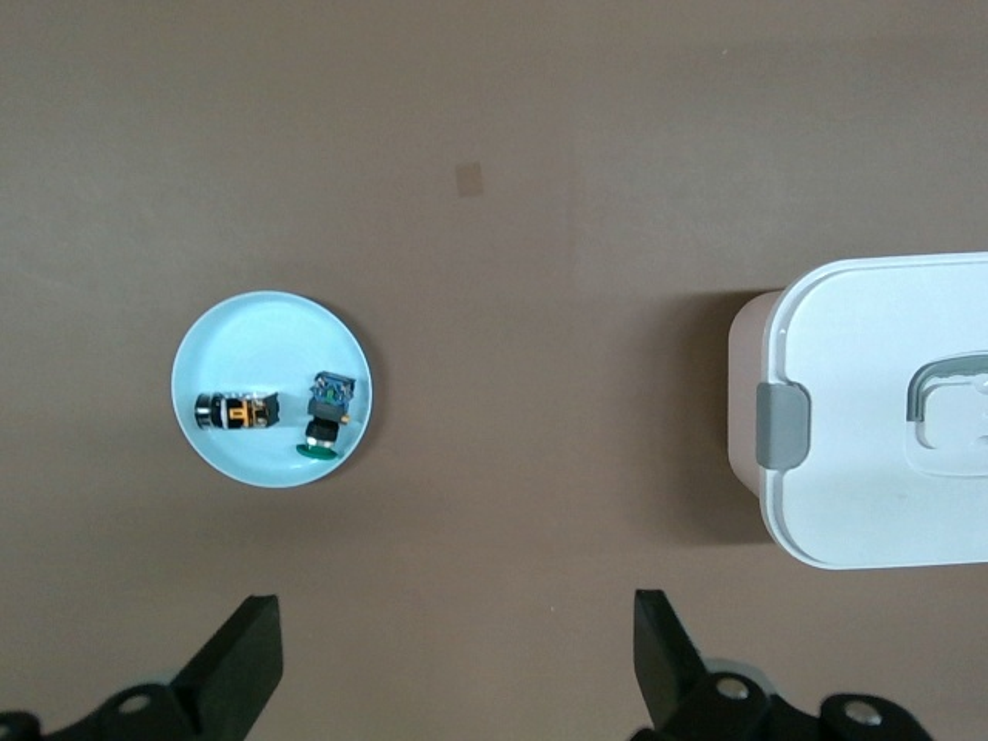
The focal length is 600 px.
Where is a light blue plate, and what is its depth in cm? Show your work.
Location: (266, 340)
Endpoints: (172, 389), (371, 389)
Span in pixels = 371 − 172 = 199 px
True span ≈ 18.6 cm
Depth = focal length × true span / span in pixels = 600 × 18.6 / 199 = 56.1 cm
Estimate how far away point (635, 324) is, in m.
0.57
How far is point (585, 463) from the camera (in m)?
0.59
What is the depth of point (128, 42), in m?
0.53
